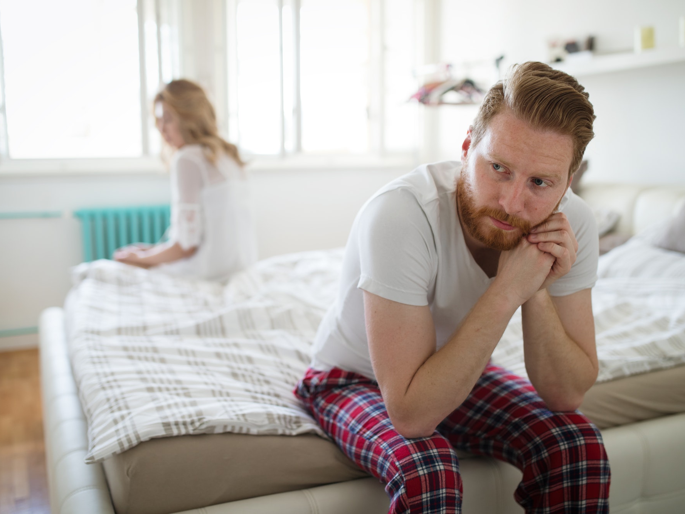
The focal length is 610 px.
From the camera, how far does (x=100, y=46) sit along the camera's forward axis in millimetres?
3378

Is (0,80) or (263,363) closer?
(263,363)

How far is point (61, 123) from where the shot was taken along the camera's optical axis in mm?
3341

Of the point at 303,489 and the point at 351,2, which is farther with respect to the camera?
the point at 351,2

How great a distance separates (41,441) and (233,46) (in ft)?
8.10

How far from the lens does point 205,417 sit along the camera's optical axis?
1.18 m

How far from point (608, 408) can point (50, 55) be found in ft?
10.4

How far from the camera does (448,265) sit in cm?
113

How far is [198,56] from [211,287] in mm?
1856

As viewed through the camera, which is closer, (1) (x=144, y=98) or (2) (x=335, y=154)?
(1) (x=144, y=98)

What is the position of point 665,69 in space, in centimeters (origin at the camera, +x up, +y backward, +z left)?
(79, -258, -136)

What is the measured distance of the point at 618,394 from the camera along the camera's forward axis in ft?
4.81

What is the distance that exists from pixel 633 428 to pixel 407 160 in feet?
10.0

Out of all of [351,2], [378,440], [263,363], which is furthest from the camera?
[351,2]

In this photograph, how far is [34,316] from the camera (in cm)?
327

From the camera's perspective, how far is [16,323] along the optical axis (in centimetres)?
323

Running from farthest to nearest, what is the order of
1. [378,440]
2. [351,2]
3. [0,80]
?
1. [351,2]
2. [0,80]
3. [378,440]

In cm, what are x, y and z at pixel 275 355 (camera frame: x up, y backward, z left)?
(-26, -160, 18)

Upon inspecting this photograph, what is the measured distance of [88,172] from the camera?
3.30 metres

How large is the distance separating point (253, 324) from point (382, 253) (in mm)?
850

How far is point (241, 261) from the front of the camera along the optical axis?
2462mm

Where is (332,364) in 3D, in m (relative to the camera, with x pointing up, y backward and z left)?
(-0.22, -1.27, 0.02)

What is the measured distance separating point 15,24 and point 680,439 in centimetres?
340
